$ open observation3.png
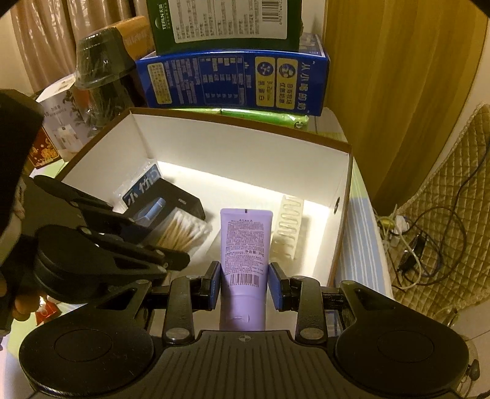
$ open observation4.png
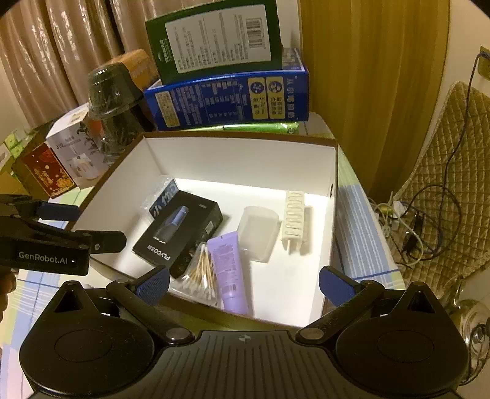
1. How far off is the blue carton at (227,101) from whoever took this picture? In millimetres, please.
343 mm.
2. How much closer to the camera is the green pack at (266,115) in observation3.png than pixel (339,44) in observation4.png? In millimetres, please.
100 mm.
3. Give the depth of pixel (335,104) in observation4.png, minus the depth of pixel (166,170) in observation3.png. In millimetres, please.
162 mm.
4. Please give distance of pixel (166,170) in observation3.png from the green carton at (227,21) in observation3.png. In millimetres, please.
261 mm.
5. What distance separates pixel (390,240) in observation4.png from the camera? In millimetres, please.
641 mm.
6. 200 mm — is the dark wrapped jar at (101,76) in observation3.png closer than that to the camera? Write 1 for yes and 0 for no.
0
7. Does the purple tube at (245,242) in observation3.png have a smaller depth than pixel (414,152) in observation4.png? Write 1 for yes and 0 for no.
1
